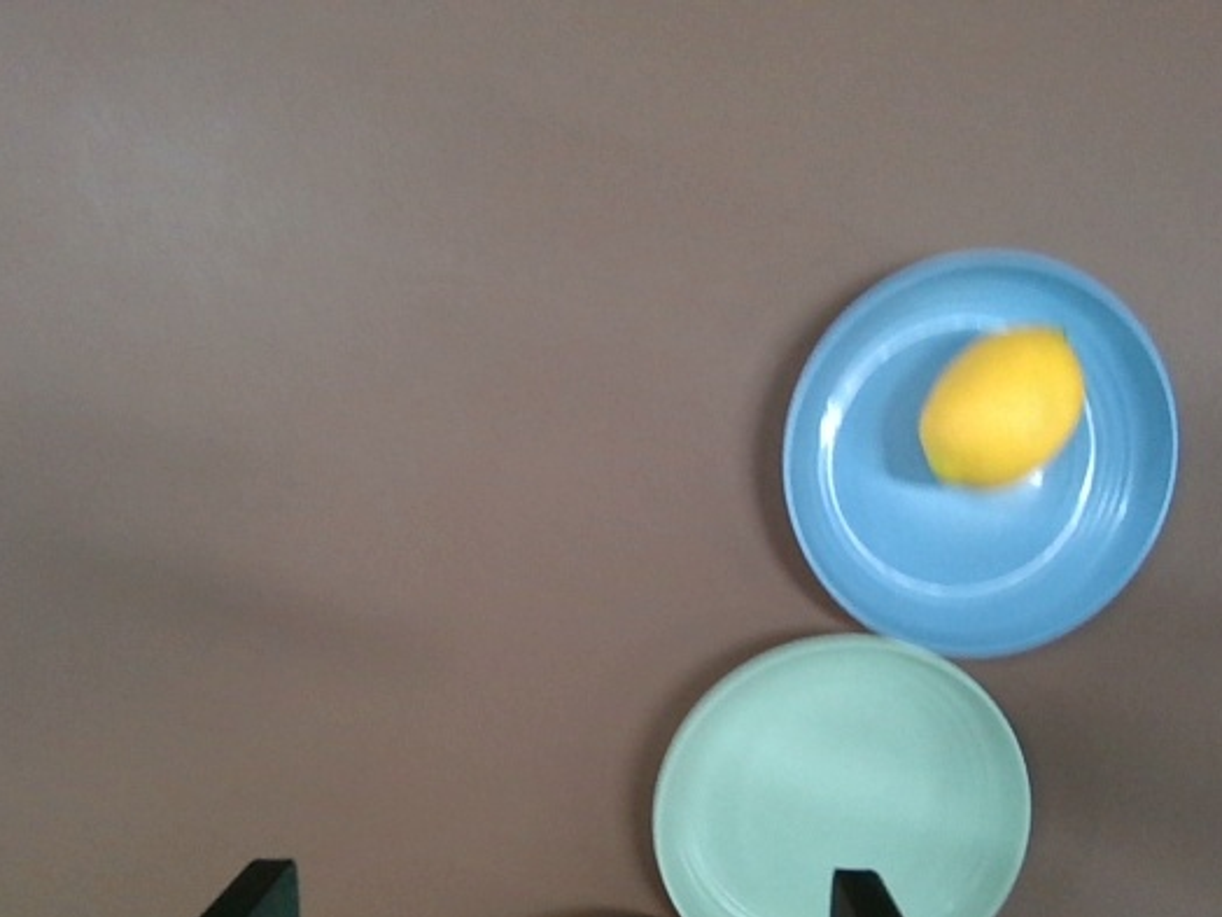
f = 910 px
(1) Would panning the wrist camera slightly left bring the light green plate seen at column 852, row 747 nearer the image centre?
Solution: no
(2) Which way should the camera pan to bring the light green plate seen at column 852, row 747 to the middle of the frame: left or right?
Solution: right
